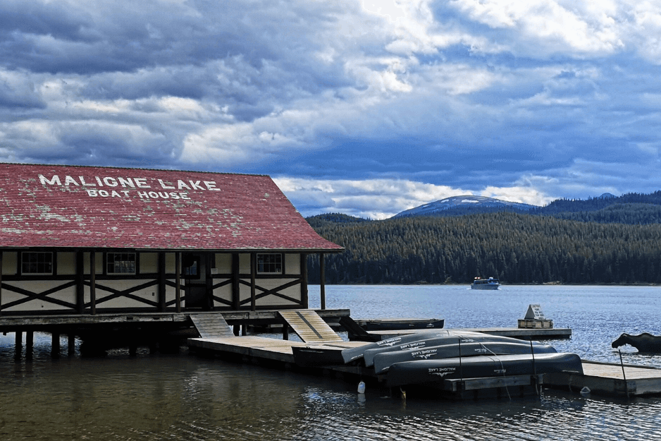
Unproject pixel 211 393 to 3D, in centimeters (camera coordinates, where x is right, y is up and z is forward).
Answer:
(-325, -473, 2436)

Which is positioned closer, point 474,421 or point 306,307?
point 474,421

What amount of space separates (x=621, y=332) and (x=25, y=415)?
42.6m

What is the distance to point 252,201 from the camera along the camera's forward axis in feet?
133

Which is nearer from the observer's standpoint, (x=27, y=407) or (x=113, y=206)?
(x=27, y=407)

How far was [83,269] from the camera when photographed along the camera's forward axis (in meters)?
34.2

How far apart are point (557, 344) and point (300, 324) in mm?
15169

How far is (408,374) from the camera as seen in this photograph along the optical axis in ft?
77.9

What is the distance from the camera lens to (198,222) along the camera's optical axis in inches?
1465

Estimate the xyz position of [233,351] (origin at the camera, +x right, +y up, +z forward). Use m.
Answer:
(-3.52, -4.75, 32.18)

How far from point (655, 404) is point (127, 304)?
20.6 metres

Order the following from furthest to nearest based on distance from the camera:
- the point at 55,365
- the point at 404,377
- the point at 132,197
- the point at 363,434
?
the point at 132,197, the point at 55,365, the point at 404,377, the point at 363,434

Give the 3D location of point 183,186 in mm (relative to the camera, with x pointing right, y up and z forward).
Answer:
(-6702, 1552, 40060)

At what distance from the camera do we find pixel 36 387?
2574cm

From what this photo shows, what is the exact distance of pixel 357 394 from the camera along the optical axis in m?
24.8

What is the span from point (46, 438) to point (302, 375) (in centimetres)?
1209

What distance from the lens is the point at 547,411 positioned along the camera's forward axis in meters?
22.0

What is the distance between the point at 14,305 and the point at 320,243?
1262 cm

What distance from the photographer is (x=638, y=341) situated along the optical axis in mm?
39496

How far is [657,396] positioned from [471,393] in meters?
5.07

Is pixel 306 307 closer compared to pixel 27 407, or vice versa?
pixel 27 407

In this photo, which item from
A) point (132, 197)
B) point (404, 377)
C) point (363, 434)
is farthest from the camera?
point (132, 197)

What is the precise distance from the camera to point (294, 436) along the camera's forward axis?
1839 centimetres
